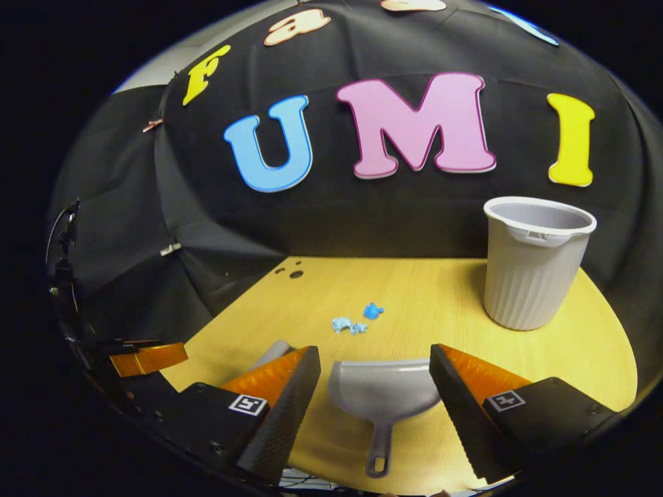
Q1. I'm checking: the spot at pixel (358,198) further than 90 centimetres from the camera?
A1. No

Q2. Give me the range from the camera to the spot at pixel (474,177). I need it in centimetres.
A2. 43.0 centimetres

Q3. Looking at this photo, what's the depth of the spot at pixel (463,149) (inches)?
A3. 15.7 inches

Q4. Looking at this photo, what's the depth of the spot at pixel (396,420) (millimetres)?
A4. 214 millimetres

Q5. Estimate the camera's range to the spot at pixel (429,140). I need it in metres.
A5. 0.421 metres

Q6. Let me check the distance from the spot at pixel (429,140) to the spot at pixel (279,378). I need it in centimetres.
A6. 54.9 centimetres

